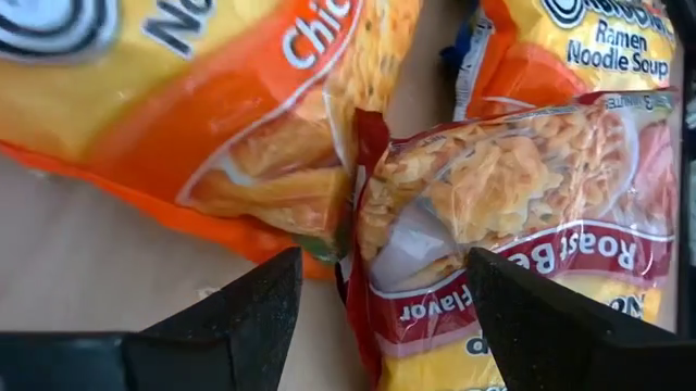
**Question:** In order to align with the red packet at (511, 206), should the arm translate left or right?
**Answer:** right

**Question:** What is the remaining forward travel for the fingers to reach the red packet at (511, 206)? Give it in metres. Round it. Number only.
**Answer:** 0.01

